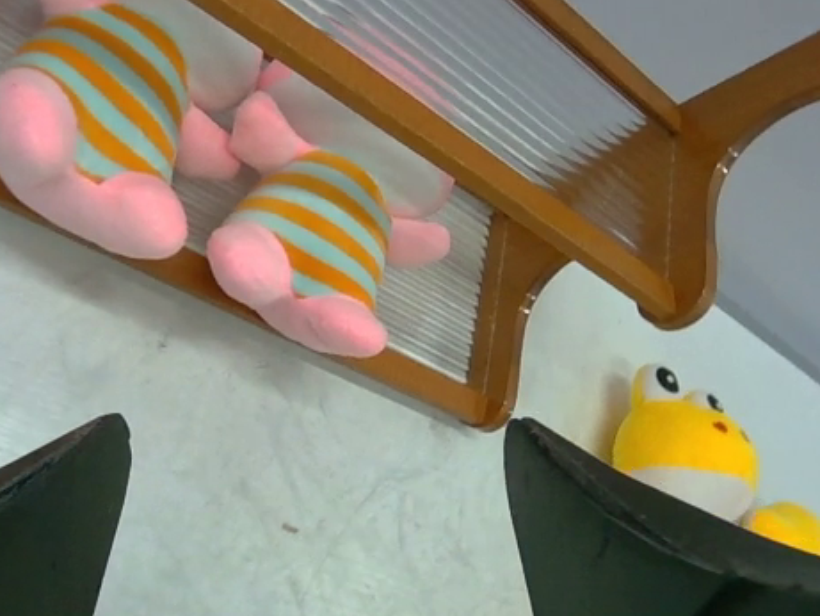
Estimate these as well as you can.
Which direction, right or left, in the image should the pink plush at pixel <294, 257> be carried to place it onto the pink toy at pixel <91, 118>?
Left.

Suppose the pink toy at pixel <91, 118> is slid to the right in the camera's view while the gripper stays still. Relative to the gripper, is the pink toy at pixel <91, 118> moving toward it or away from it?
Toward it.

